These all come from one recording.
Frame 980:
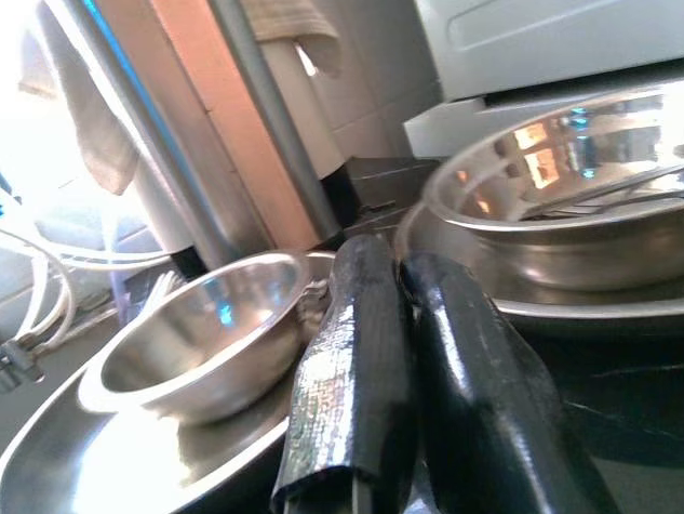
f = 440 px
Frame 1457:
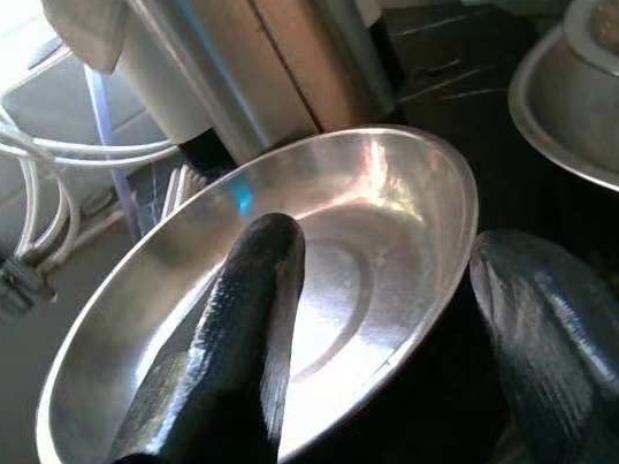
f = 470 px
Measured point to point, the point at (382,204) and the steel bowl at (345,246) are 2.7cm apart.
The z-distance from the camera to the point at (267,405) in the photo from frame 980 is 20.2cm.
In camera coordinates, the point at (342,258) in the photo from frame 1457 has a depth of 21.0cm.
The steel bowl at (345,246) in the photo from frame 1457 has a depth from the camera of 21.3cm.
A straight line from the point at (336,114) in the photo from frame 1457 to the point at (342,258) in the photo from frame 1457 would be 10.7cm long.
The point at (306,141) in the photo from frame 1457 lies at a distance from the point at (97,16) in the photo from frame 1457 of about 18.0cm.
